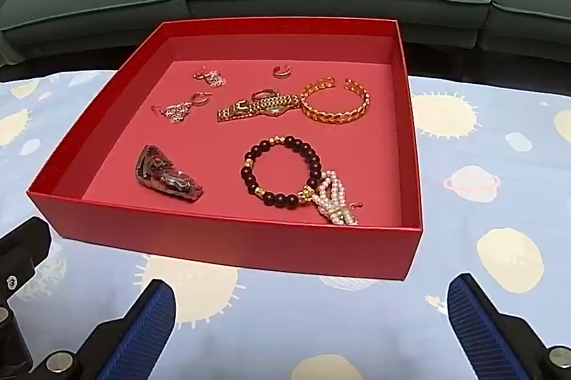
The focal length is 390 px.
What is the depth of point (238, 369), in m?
0.177
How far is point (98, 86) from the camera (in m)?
0.374
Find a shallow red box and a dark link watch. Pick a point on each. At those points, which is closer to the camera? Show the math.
Shallow red box: at (245, 243), depth ~ 20.0 cm
Dark link watch: at (257, 107), depth ~ 32.2 cm
Compare the depths: 20.0 < 32.2
Answer: shallow red box
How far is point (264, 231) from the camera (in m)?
0.189
